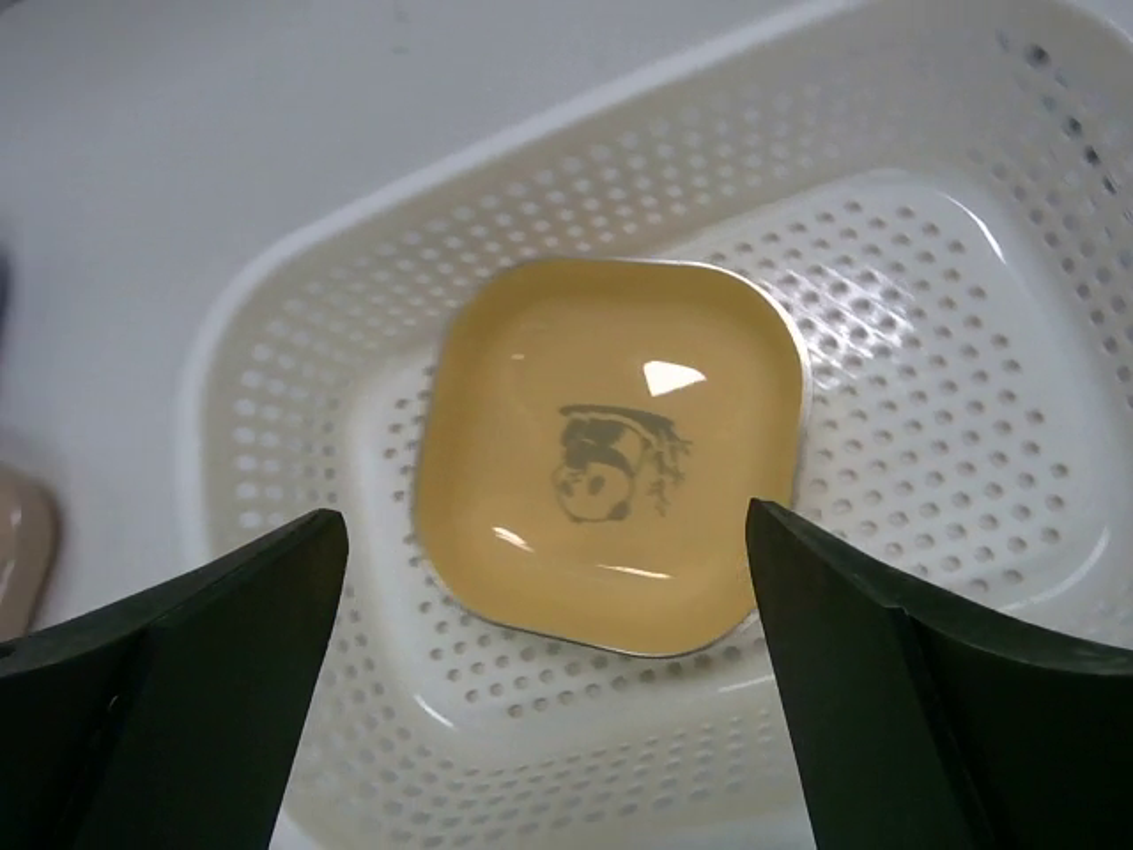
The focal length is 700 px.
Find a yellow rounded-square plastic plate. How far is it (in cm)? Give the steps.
Position in the image: (620, 399)
Opposite edges: (572, 639), (649, 263)
Apparent span = √((649 - 572)² + (639 - 263)²) = 384 px
Real span ≈ 15.8 cm
Depth = focal length · real span / apparent span = 700 · 15.8 / 384 = 28.8 cm
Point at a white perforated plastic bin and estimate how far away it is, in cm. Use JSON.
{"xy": [907, 163], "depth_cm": 28.2}
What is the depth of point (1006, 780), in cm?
6.2
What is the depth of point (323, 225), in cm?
26.4
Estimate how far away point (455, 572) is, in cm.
29.8
